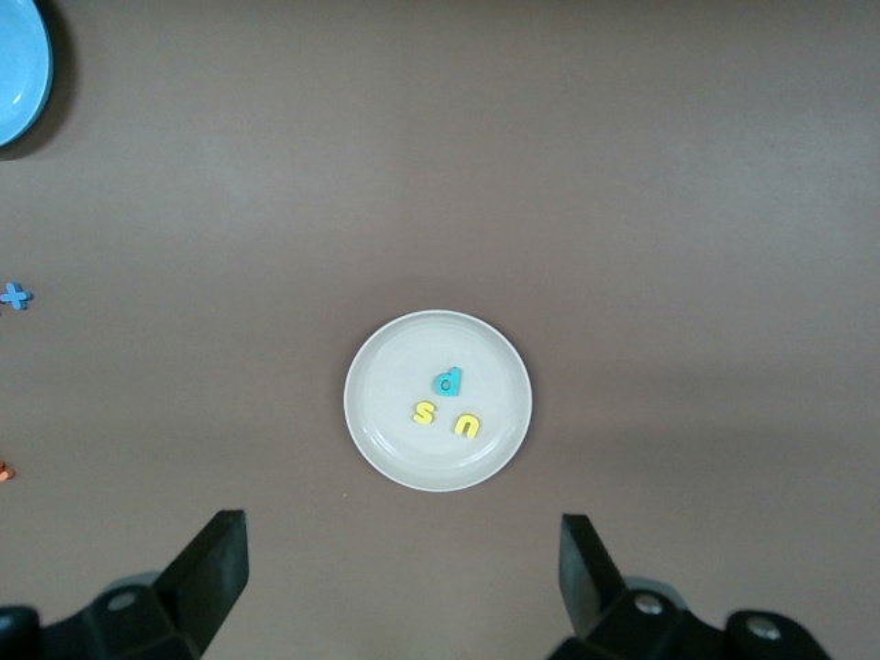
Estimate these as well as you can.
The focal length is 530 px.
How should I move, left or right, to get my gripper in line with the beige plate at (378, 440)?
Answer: Left, judging by the image.
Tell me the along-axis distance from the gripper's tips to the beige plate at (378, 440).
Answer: 16.2 inches ahead.
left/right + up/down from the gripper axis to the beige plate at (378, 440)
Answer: You'd move 2.2 inches to the left and 4.2 inches down.
